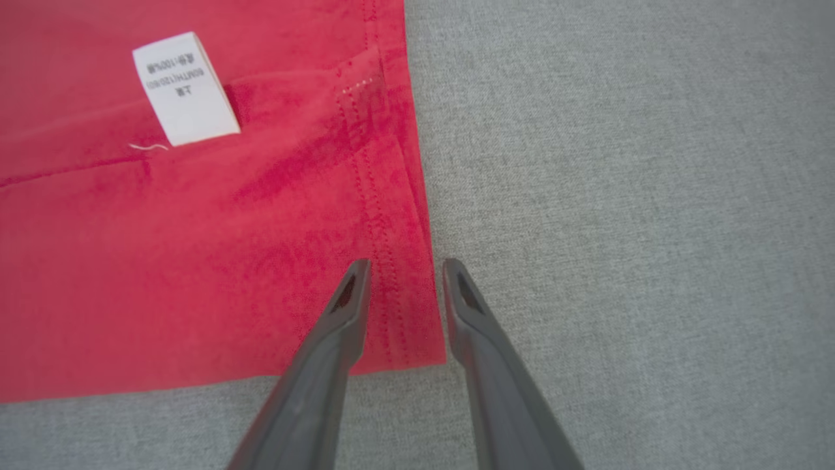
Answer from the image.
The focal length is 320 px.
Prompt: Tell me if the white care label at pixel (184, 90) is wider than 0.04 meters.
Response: No.

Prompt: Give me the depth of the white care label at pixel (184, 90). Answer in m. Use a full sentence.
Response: Measured from the camera, the white care label at pixel (184, 90) is 0.109 meters away.

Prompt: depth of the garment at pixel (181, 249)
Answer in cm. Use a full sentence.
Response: Relative to the camera, the garment at pixel (181, 249) sits at a depth of 11.6 centimeters.

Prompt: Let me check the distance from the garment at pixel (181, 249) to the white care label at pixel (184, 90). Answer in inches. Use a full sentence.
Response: The straight-line distance between the garment at pixel (181, 249) and the white care label at pixel (184, 90) is 2.2 inches.

